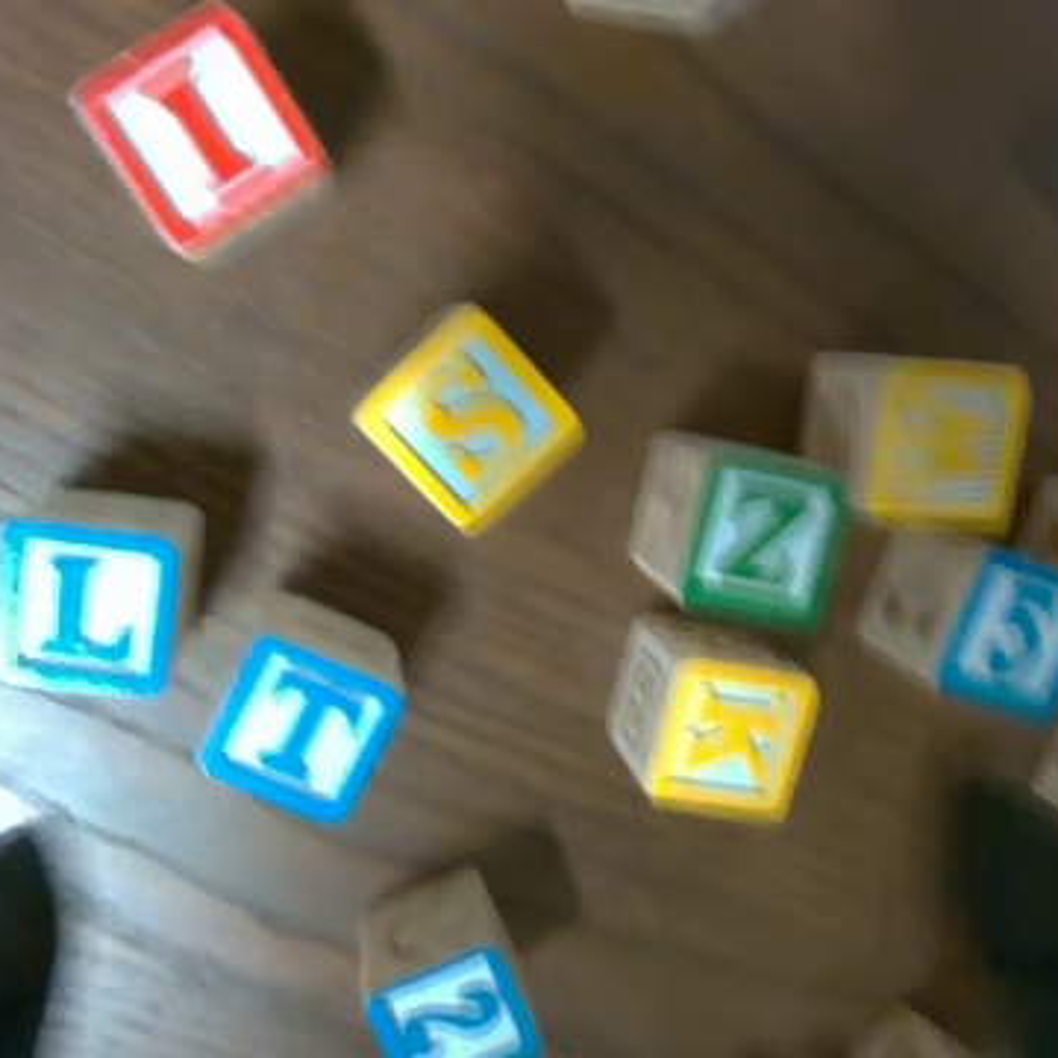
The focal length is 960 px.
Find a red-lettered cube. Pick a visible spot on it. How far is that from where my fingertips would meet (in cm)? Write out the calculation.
Where the fingertips would meet: pixel (476, 875), depth ≈ 9.5 cm
Red-lettered cube: pixel (189, 116), depth ≈ 15.3 cm
Ahead = object depth - fingertip depth = 15.3 - 9.5 = 5.8 cm
Right of the fingertips ≈ -4.6 cm
Down from the fingertips ≈ -10.1 cm
Total distance = √(ahead² + right² + down²) = √(5.8² + (-4.6)² + (-10.1)²) = 12.5 cm
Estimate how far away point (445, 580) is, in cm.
20.8
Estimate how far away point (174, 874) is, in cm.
21.5
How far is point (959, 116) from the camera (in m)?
0.202
